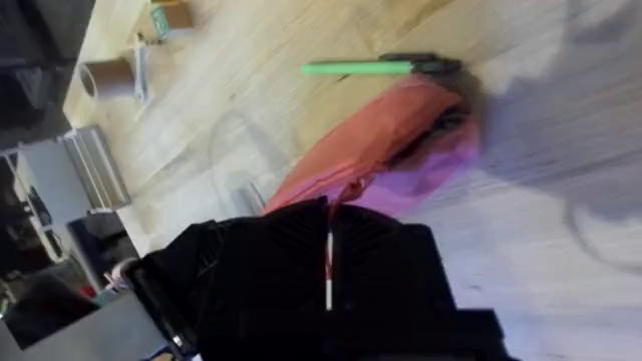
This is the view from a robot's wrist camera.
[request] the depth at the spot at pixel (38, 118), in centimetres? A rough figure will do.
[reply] Approximately 412 cm.
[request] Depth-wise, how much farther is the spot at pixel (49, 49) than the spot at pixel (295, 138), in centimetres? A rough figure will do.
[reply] Approximately 310 cm.
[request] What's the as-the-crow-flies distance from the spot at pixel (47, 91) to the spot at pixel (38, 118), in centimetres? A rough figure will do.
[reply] Approximately 57 cm.
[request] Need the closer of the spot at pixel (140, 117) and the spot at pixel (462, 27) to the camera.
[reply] The spot at pixel (462, 27).
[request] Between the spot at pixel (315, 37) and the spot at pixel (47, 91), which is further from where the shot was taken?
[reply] The spot at pixel (47, 91).
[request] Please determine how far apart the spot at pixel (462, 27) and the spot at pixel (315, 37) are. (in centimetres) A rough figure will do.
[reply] Approximately 13 cm.
